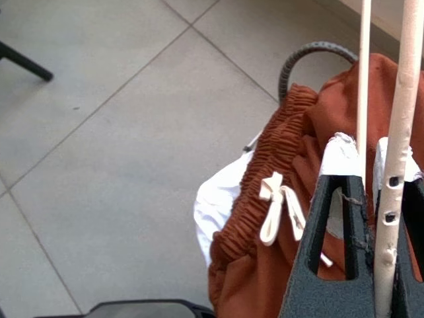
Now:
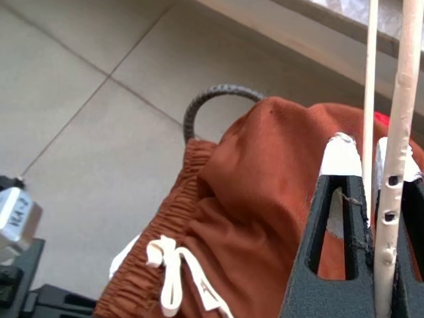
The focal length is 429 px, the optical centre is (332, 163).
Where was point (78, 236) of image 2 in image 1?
[146, 168]
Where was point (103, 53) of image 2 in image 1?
[188, 2]
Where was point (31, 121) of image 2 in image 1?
[114, 57]
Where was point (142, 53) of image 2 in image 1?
[225, 7]
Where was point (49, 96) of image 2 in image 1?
[133, 37]
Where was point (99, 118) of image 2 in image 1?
[177, 63]
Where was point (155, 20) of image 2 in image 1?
out of view
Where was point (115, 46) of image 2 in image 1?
out of view
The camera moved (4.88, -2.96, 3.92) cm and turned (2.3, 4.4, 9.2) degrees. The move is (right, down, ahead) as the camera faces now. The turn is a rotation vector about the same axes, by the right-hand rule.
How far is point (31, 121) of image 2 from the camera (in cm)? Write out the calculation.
Same point in image 1: (114, 57)
Lens distortion: too large to triangulate
Estimated depth ≈ 103.2 cm
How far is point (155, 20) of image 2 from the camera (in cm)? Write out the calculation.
Same point in image 1: out of view, so can't triangulate
Estimated depth ≈ 105.9 cm
